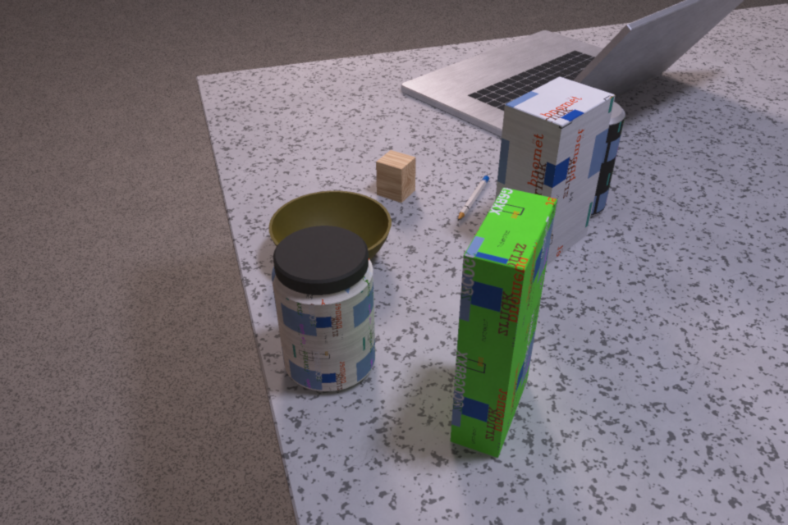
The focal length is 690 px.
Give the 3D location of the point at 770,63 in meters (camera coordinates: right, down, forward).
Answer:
(0.623, -0.330, 1.141)

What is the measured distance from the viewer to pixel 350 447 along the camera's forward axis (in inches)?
21.09

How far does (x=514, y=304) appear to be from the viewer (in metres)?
0.433

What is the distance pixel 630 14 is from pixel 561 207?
3.162 metres

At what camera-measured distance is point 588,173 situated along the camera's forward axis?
0.689 meters

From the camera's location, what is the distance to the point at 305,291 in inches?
20.16

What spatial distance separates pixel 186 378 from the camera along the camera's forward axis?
1519mm

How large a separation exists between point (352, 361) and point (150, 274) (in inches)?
54.70

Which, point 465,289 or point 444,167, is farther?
point 444,167

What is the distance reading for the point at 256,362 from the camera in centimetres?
155.5

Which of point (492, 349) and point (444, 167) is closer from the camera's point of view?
point (492, 349)

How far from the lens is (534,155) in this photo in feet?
2.109

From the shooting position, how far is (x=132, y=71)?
113.57 inches

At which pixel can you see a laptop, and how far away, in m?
[560,55], 1.142 m

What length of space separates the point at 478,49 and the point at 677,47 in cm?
34.2

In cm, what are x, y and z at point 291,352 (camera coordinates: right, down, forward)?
(-8.3, 7.3, 55.9)

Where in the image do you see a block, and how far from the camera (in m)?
(396, 175), 0.792 m

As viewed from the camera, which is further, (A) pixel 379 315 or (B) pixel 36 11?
(B) pixel 36 11

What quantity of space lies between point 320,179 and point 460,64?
15.44 inches
